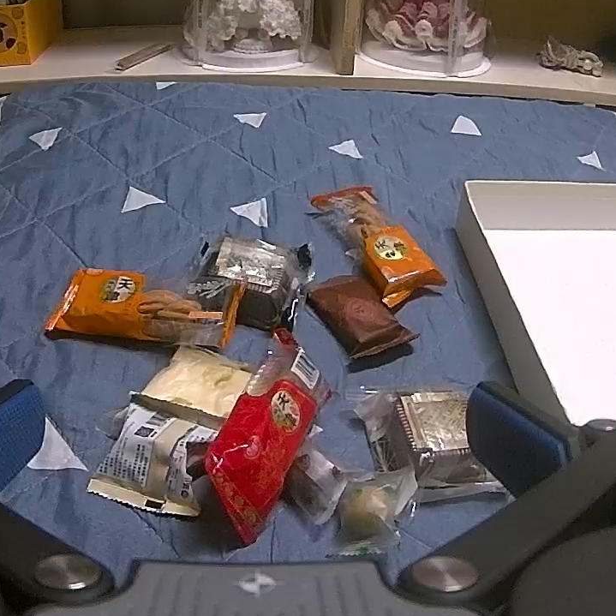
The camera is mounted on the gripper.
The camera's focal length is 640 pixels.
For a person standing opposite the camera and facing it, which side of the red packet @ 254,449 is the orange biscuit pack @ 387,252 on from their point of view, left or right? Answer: Left
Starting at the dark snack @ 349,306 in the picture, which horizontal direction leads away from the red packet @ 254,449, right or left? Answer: Right
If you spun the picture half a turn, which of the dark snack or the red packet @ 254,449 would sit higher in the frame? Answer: The red packet
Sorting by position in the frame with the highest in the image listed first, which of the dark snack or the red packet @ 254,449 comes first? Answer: The dark snack
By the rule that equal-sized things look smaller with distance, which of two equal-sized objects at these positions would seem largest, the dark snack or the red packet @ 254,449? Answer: The red packet
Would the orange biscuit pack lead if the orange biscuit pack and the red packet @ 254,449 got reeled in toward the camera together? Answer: No
